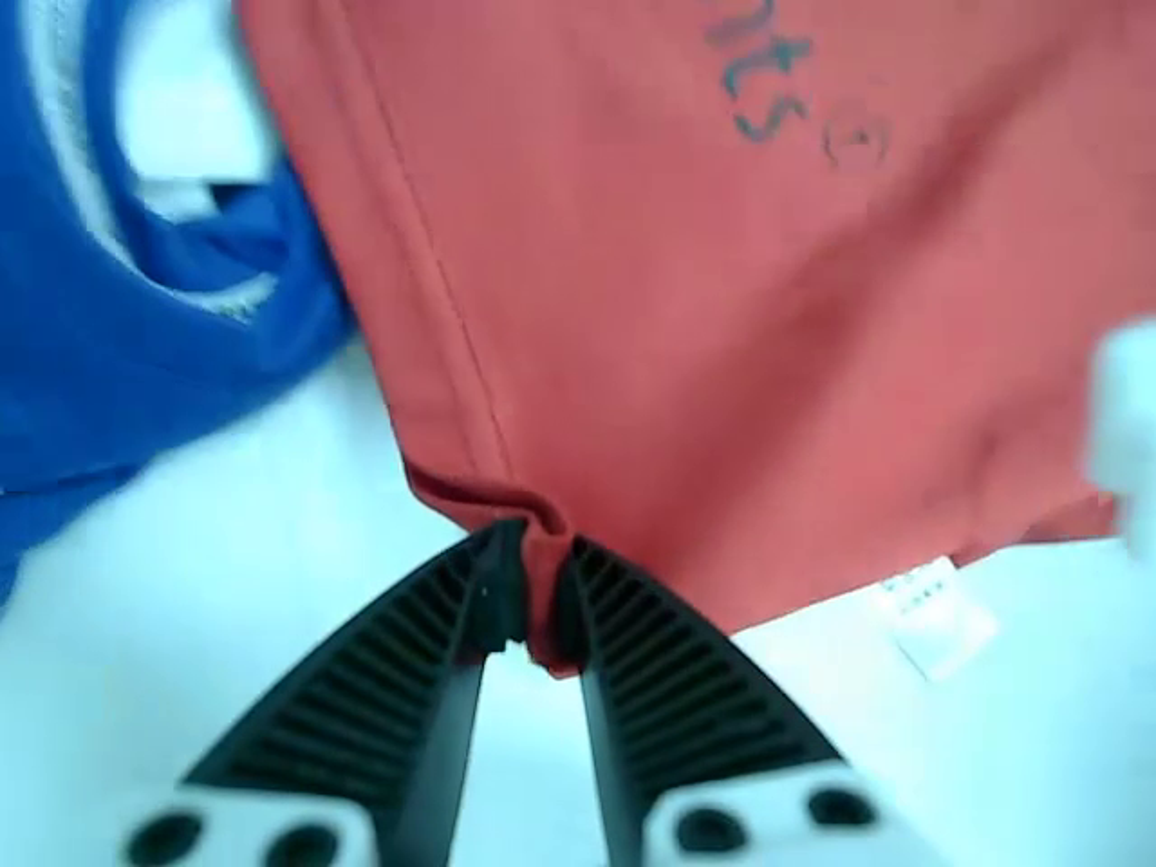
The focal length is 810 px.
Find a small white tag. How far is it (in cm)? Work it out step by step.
Location: (941, 627)
Endpoints: (897, 642), (962, 592)
Size in the image = √((962 - 897)² + (642 - 592)²) = 82 px
Actual size ≈ 1.8 cm
Distance from the camera = focal length × actual size / size in the image = 810 × 1.8 / 82 = 17.8 cm
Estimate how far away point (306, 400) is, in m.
0.179
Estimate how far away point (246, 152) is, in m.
0.151
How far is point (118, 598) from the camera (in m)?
0.194
